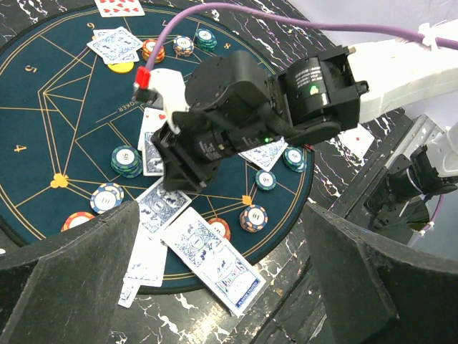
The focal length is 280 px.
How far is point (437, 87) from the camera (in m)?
0.258
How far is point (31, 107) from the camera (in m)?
0.438
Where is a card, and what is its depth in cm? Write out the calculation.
Location: (209, 254)
Edge pixels: (175, 220), (253, 300)
Span in pixels = √((253 − 175)² + (300 − 220)²) = 112 px
Real span ≈ 16.1 cm
Depth = focal length × real span / span in pixels = 280 × 16.1 / 112 = 40.2 cm
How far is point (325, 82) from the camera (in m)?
0.267
